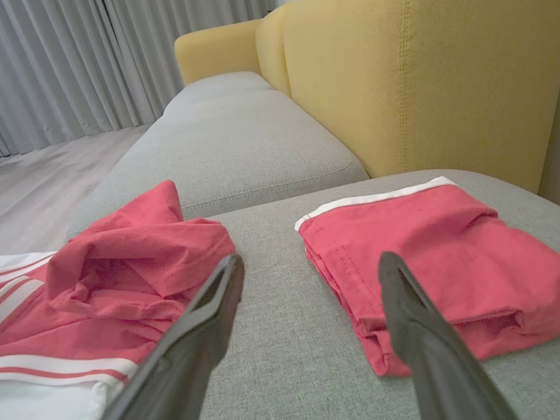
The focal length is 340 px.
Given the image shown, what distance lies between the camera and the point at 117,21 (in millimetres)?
3154

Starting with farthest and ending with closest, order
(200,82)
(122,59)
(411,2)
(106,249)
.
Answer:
(122,59)
(200,82)
(411,2)
(106,249)

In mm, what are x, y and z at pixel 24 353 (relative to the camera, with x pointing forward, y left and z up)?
(227, 171, -97)

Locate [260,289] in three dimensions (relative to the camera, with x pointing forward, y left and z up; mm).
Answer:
(264, 15, -63)

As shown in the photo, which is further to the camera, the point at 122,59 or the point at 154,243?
the point at 122,59

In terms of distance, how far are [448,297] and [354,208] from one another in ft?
0.38

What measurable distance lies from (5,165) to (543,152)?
3732mm

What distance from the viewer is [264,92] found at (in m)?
1.40

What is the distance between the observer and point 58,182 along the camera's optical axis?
2.17m

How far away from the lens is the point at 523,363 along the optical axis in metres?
0.17

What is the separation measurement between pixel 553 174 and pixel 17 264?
2.622ft

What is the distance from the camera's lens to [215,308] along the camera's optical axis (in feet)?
0.27

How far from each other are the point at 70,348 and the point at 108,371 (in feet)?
0.13

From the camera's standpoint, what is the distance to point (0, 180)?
8.379 feet

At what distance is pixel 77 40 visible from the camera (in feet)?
10.37

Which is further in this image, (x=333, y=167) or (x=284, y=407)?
(x=333, y=167)

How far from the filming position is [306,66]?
1.08m
